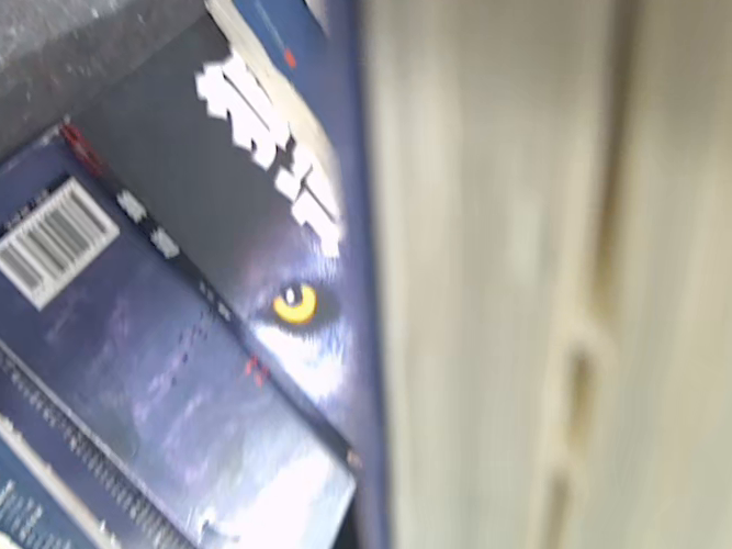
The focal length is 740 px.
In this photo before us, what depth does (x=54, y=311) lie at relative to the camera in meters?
0.248

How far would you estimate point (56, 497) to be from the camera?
9.61 inches

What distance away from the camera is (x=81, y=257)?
0.256 metres

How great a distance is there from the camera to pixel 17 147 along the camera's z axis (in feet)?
0.897

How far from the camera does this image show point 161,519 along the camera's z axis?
10.17 inches

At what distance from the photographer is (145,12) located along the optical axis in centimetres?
31.8

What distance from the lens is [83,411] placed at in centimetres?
24.8

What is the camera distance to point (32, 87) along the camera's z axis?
28.7cm

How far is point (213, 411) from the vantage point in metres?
0.270
